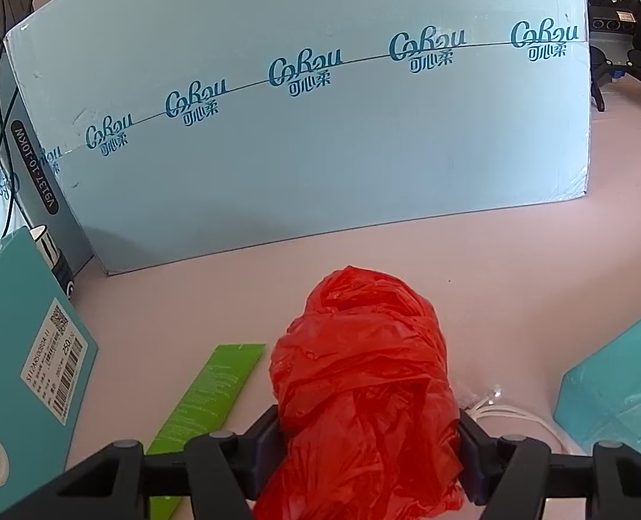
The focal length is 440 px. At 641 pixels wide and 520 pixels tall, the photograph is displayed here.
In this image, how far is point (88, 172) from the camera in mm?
342

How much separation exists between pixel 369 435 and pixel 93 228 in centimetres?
36.2

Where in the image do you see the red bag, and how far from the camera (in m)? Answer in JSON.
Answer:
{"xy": [362, 390], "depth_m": 0.109}

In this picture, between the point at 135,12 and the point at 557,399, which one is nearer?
the point at 557,399

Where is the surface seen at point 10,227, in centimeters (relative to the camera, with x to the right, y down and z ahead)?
(-33.1, -4.5, 38.6)

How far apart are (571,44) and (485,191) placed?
0.14 m

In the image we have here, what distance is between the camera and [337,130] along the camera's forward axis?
1.007 ft

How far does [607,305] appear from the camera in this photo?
0.21m

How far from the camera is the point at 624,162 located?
0.36 metres

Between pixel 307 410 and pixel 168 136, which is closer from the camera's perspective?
pixel 307 410

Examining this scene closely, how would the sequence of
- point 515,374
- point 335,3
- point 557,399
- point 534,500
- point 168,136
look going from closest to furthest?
point 534,500 → point 557,399 → point 515,374 → point 335,3 → point 168,136

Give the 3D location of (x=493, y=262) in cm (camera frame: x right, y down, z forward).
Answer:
(11.3, 0.0, 27.5)

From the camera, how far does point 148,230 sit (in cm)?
37.2

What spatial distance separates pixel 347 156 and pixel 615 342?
0.731 ft

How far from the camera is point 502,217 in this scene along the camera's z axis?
12.54 inches

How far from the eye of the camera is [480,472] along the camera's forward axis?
0.09 metres

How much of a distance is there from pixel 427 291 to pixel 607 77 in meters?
0.55

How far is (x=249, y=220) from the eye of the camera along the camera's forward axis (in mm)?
357
